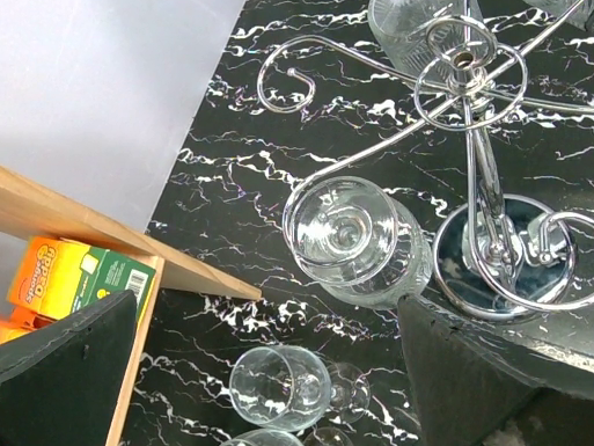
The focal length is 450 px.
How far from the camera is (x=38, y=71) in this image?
0.579 m

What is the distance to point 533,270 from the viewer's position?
0.481 meters

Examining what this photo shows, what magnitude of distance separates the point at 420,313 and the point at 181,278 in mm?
479

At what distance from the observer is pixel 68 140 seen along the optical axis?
0.631 metres

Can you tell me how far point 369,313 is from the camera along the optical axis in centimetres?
55.7

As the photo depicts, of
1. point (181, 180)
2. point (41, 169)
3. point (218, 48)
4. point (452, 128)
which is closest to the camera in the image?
point (452, 128)

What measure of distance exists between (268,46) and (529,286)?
1.907 ft

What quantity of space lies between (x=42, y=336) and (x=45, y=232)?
1.324ft

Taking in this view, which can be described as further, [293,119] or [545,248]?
[293,119]

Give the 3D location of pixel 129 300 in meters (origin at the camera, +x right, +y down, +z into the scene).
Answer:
(-0.052, 0.024, 0.136)

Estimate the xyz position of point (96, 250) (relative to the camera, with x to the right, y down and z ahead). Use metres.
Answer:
(-0.180, 0.025, 0.393)

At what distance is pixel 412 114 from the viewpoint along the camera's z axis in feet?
2.075

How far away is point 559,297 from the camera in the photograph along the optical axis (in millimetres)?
475

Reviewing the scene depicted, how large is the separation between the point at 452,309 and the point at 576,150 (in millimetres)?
226

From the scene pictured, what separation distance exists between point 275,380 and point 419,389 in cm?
29.6

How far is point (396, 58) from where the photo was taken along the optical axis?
0.337 metres

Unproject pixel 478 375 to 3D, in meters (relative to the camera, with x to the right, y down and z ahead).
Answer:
(0.037, 0.031, 0.093)

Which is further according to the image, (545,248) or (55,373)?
(545,248)

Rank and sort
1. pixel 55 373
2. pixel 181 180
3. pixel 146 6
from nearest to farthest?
pixel 55 373 < pixel 146 6 < pixel 181 180

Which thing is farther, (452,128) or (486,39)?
(452,128)

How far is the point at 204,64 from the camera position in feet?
2.713

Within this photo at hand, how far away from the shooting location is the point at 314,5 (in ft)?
2.600

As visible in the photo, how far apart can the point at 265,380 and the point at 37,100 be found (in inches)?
18.79
